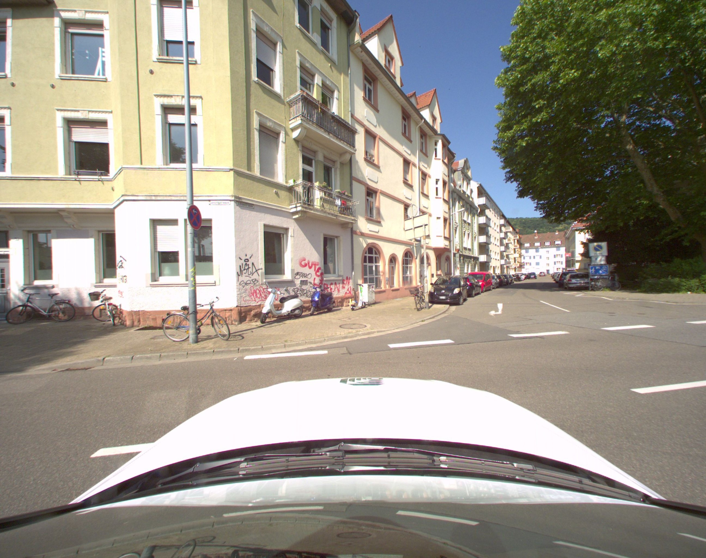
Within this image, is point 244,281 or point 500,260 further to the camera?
point 500,260

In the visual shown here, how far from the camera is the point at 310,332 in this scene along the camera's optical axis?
7386 millimetres

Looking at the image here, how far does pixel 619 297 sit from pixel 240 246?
64.6ft

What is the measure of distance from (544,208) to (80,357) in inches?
1355

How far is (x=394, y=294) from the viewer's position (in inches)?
681

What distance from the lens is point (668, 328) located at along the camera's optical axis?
6.83m

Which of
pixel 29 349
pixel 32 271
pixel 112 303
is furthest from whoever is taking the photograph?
pixel 32 271

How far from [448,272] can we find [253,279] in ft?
73.0

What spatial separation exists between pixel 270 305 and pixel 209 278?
2.23m

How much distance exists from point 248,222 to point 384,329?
19.2ft

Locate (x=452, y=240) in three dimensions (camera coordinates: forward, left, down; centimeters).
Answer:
(2762, -992, -380)

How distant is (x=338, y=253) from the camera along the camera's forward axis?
13.2 m

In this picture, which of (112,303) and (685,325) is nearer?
(685,325)

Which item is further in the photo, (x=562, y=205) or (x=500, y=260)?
(x=500, y=260)

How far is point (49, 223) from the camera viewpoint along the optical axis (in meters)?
9.84

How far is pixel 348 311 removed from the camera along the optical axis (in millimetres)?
11657

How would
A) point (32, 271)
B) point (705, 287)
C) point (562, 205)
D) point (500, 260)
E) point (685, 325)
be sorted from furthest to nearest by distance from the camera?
point (500, 260) → point (562, 205) → point (705, 287) → point (32, 271) → point (685, 325)

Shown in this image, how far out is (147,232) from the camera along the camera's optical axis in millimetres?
8516

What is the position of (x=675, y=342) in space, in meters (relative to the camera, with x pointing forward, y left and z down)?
(5.47, -6.59, 1.33)

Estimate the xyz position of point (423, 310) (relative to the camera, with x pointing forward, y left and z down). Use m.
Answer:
(11.62, -2.89, 1.42)

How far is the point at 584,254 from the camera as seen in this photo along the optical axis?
86.1ft

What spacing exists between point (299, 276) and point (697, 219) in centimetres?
2320

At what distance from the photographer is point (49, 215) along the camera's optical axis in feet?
31.9
